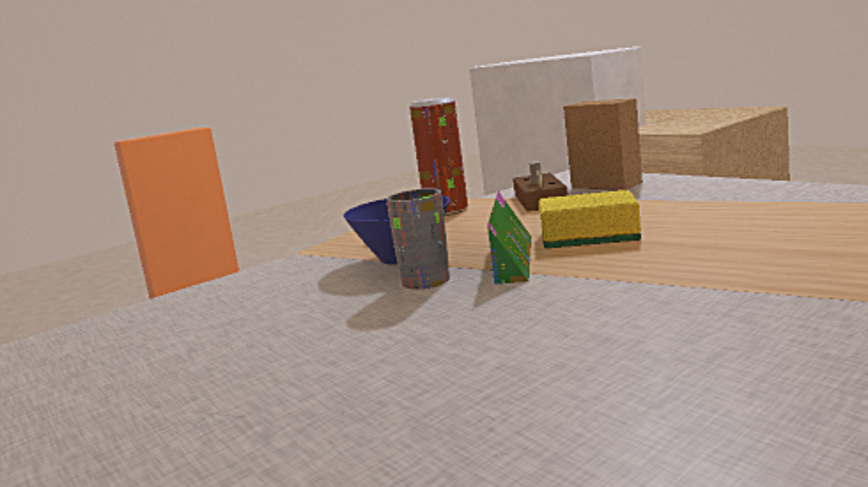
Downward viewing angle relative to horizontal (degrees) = 15
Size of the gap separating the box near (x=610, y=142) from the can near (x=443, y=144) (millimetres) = 137
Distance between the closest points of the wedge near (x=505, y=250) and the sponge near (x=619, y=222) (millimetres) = 11
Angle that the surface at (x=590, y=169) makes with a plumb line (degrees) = 0
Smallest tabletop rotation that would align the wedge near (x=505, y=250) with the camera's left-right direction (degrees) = 81
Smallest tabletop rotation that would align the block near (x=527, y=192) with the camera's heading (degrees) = 1
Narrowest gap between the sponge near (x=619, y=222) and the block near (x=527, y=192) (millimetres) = 94
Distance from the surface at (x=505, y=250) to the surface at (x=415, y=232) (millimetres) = 72
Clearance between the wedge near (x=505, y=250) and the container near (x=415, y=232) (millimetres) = 37
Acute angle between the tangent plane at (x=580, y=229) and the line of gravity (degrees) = 2
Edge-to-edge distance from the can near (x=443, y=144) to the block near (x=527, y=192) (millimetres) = 61
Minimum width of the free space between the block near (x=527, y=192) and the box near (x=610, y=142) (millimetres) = 23
